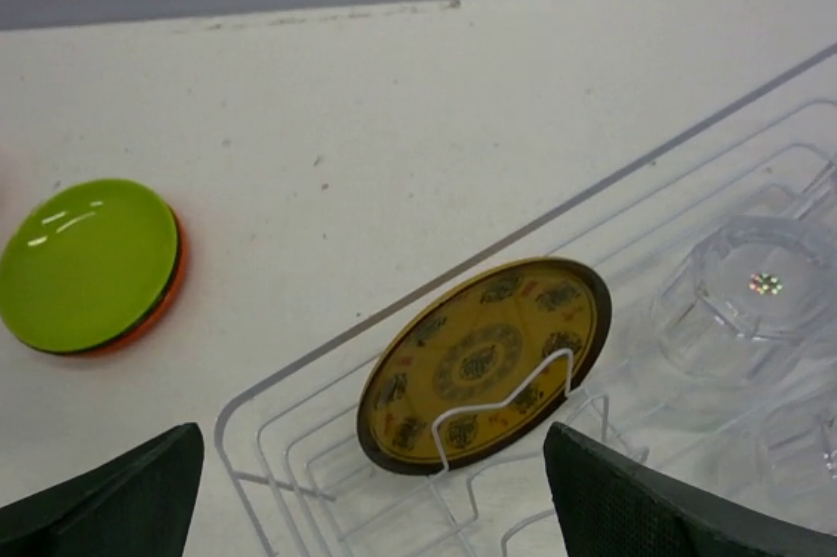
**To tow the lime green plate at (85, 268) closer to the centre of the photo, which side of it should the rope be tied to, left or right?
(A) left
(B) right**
(B) right

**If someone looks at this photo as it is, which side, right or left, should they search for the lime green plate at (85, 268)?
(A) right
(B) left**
(B) left

